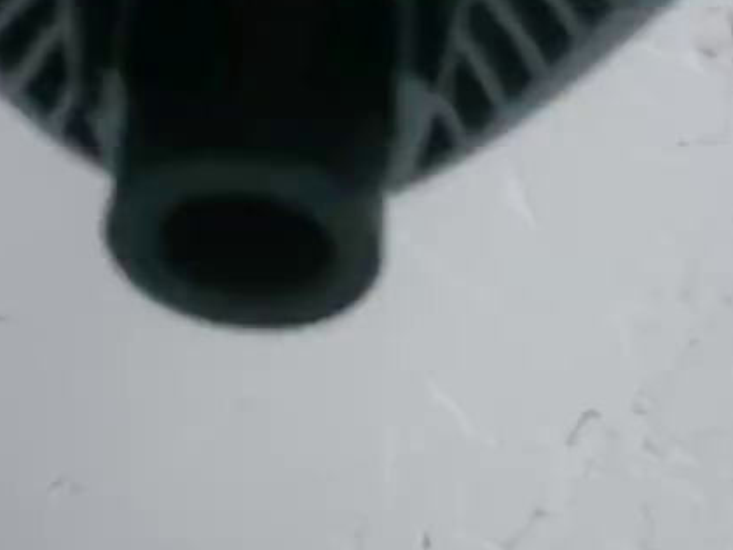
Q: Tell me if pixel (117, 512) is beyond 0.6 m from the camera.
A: No
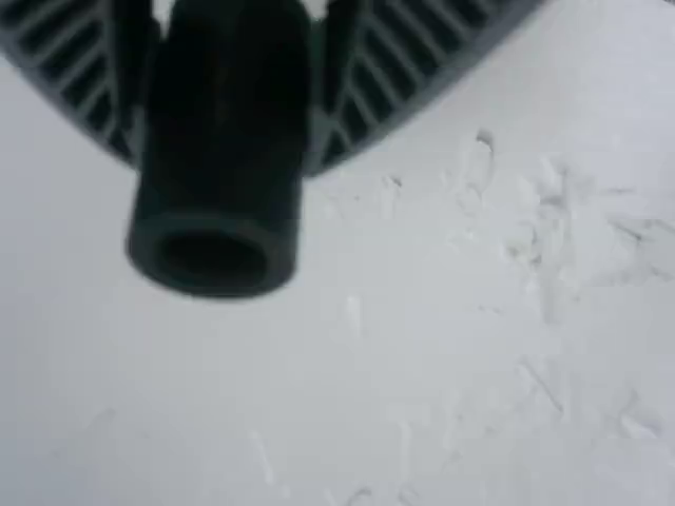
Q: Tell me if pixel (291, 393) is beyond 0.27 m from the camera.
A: No
